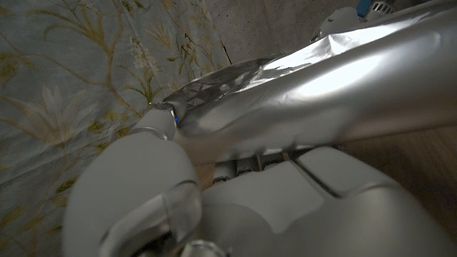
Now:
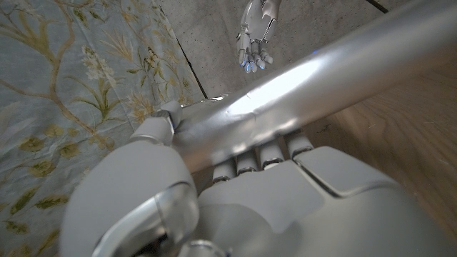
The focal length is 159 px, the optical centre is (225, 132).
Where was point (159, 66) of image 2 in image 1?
[195, 53]
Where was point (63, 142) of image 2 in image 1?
[118, 126]
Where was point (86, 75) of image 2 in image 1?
[133, 64]
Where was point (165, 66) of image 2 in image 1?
[200, 52]
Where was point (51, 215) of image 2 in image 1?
hidden
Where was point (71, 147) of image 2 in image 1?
[124, 130]
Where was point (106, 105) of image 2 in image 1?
[150, 92]
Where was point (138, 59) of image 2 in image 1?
[176, 47]
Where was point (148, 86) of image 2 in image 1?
[185, 73]
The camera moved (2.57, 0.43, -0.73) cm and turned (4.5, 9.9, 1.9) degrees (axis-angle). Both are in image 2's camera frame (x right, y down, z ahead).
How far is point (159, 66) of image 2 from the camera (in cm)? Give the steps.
Same point in image 1: (195, 53)
Lens distortion: small, but non-square pixels can throw off triangulation
Depth ≈ 64.4 cm
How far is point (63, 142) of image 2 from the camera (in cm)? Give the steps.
Same point in image 1: (118, 126)
Lens distortion: small
Corrected for the turn = (118, 126) rotated by (-4.5, -9.9, -1.9) degrees = (72, 143)
Parallax in x = 72 − 63 = 9 px, too small to triangulate
Depth ≈ 33.4 cm
